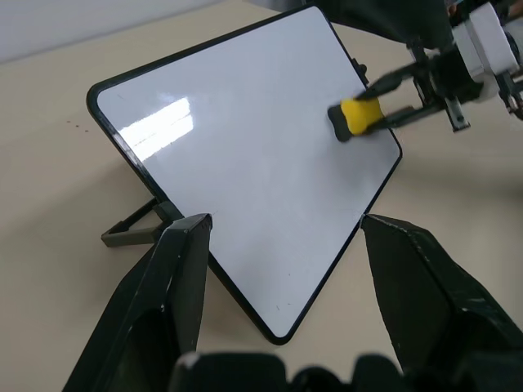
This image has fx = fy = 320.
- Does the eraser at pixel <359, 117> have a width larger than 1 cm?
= Yes.
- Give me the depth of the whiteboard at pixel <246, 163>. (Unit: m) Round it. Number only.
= 0.23
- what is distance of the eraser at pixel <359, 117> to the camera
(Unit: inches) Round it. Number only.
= 12
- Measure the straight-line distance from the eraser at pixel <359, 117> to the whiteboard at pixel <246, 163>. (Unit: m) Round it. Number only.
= 0.13
